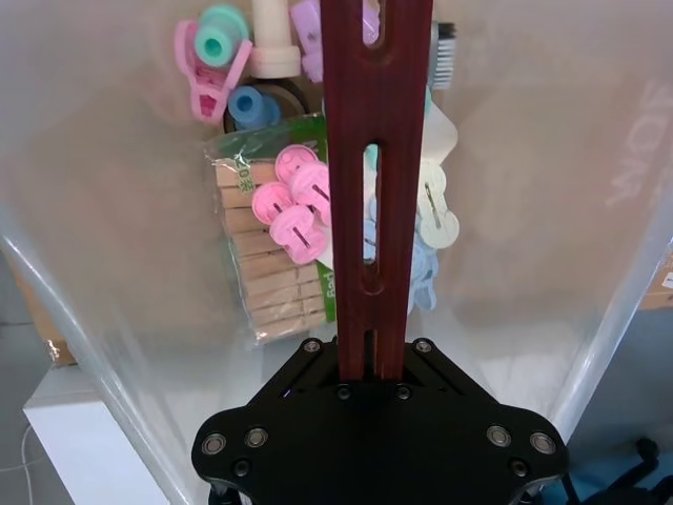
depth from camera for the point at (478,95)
Around 284mm.
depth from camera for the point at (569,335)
Around 408mm.
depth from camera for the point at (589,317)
Around 410mm.
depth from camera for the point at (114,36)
Around 230mm.
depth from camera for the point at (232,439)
Around 108mm.
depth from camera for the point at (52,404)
Around 331mm.
